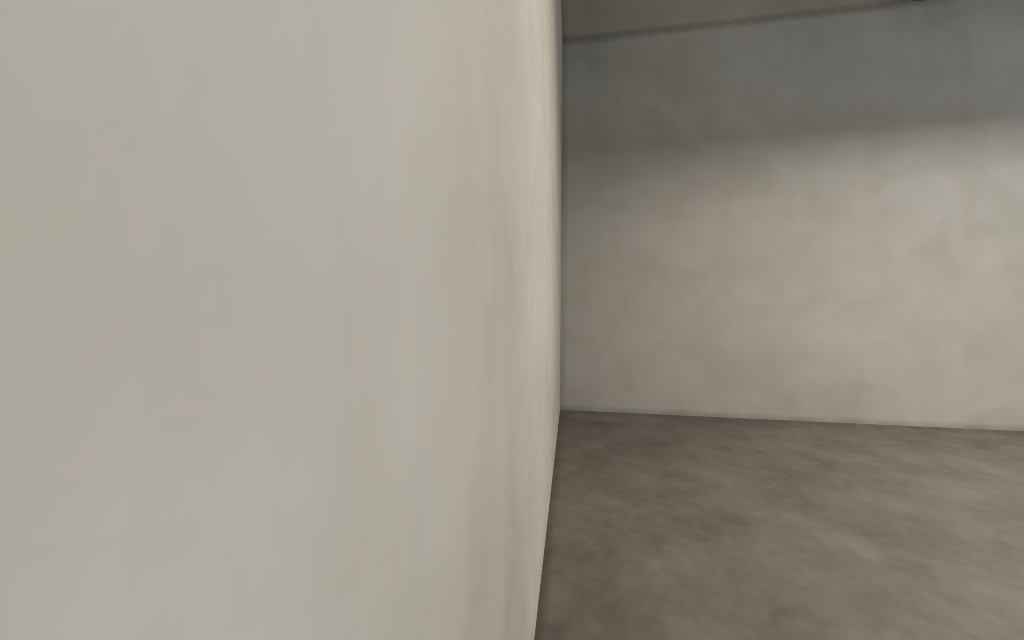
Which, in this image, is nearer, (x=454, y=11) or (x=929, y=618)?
(x=454, y=11)

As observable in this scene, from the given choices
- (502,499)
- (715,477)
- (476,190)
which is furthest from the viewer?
(715,477)

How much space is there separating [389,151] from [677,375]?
3.09 m

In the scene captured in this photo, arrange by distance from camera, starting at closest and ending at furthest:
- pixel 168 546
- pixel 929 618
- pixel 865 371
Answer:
pixel 168 546 → pixel 929 618 → pixel 865 371

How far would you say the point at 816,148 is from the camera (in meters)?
2.70

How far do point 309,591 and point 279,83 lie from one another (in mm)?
166

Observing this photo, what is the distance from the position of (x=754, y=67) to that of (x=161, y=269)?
3.77 m

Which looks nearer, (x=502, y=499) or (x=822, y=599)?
(x=502, y=499)

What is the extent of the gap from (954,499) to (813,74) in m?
2.81

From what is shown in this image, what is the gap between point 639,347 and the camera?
294.4 cm

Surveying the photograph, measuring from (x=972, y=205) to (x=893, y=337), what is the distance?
1.03 metres

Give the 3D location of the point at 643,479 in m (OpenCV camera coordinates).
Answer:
(0.653, 0.792, 1.822)

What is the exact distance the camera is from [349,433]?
148mm

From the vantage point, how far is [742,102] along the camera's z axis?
2766 millimetres

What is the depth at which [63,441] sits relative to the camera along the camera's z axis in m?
0.07

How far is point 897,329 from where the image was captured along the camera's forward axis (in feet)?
8.71

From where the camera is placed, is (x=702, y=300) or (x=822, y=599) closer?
(x=822, y=599)

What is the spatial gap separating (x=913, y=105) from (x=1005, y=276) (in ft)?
4.41

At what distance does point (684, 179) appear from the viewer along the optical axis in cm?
284.9

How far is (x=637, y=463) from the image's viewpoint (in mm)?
2010

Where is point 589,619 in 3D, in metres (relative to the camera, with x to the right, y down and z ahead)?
(0.212, 0.818, 1.003)

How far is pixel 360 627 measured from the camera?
157mm

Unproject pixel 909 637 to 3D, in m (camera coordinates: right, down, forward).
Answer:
(1.029, 0.822, 0.950)
